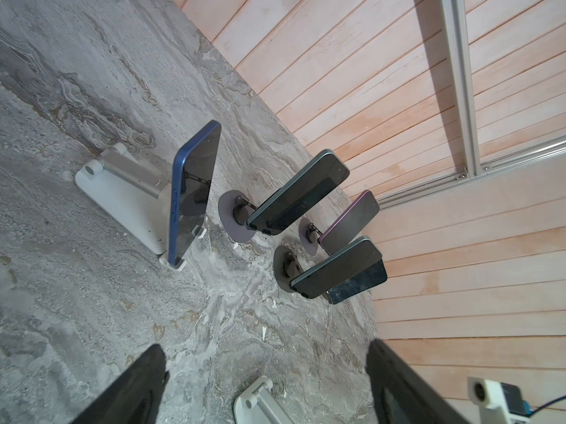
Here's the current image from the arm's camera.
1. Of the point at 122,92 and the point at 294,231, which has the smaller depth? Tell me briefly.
The point at 122,92 sits closer.
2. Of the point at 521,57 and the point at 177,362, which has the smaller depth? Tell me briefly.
The point at 177,362 sits closer.
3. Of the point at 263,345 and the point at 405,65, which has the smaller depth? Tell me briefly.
The point at 263,345 sits closer.
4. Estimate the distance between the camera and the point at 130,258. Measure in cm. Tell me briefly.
Approximately 23.6 cm.
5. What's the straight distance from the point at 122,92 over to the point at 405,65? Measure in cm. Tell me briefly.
My estimate is 57.4 cm.
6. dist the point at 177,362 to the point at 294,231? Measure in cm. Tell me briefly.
33.0 cm
